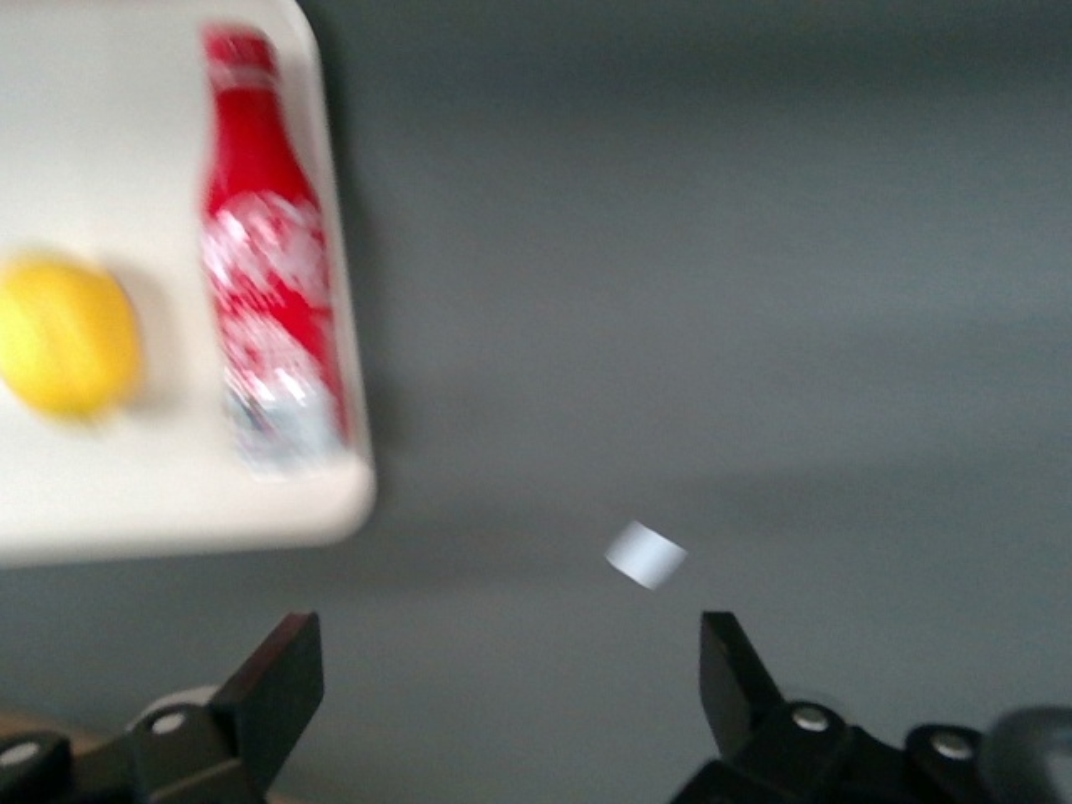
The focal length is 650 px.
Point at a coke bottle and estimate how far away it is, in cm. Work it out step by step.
Position in the image: (262, 225)
Endpoints: (203, 255), (324, 237)
Size in pixels = sqrt((324 - 203)^2 + (255 - 237)^2) = 122 px
Physical size: about 5.1 cm
Depth = focal length * physical size / size in pixels = 650 * 5.1 / 122 = 27.2 cm
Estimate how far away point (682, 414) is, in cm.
33.7
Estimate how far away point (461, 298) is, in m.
0.326
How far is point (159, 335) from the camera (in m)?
0.327
